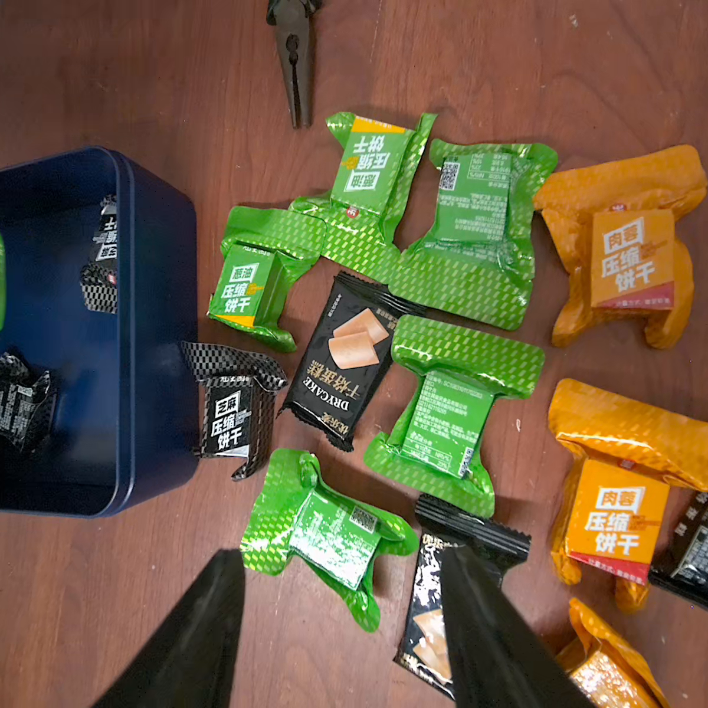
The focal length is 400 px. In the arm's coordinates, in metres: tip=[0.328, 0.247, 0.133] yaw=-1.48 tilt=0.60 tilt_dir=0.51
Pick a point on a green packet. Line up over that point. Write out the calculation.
Green packet: at (471, 367)
Going straight down, the gripper lands at: (408, 478)
Gap right in the picture ~ 0.031 m
Gap up in the picture ~ 0.050 m
Picture right, in the arm's axes = (cos(yaw), sin(yaw)) = (cos(-1.48), sin(-1.48)) = (0.091, -0.996)
Picture up, in the arm's axes = (-sin(yaw), cos(yaw)) = (0.996, 0.091)
Move = gap right * picture right + gap up * picture up = 0.031 * (0.091, -0.996) + 0.050 * (0.996, 0.091) = (0.053, -0.026) m
Target = tip + move = (0.328, 0.247) + (0.053, -0.026) = (0.381, 0.221) m
Length of the move = sqrt(0.053**2 + (-0.026)**2) = 0.059 m
Lined up before moving (within 0.02 m)? 0.059 >= 0.02, so no
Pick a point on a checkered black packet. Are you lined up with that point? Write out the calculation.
Checkered black packet: at (243, 379)
Going straight down, the gripper lands at: (408, 478)
Gap right in the picture ~ -0.091 m
Gap up in the picture ~ 0.044 m
Picture right, in the arm's axes = (cos(yaw), sin(yaw)) = (cos(-1.48), sin(-1.48)) = (0.091, -0.996)
Picture up, in the arm's axes = (-sin(yaw), cos(yaw)) = (0.996, 0.091)
Move = gap right * picture right + gap up * picture up = -0.091 * (0.091, -0.996) + 0.044 * (0.996, 0.091) = (0.036, 0.095) m
Target = tip + move = (0.328, 0.247) + (0.036, 0.095) = (0.364, 0.342) m
Length of the move = sqrt(0.036**2 + 0.095**2) = 0.102 m
Lined up (within 0.02 m)? 0.102 >= 0.02, so no
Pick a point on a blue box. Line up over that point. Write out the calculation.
Blue box: at (133, 411)
Going straight down, the gripper lands at: (408, 478)
Gap right in the picture ~ -0.135 m
Gap up in the picture ~ 0.029 m
Picture right, in the arm's axes = (cos(yaw), sin(yaw)) = (cos(-1.48), sin(-1.48)) = (0.091, -0.996)
Picture up, in the arm's axes = (-sin(yaw), cos(yaw)) = (0.996, 0.091)
Move = gap right * picture right + gap up * picture up = -0.135 * (0.091, -0.996) + 0.029 * (0.996, 0.091) = (0.017, 0.137) m
Target = tip + move = (0.328, 0.247) + (0.017, 0.137) = (0.345, 0.384) m
Length of the move = sqrt(0.017**2 + 0.137**2) = 0.138 m
Lined up before moving (within 0.02 m)? 0.138 >= 0.02, so no
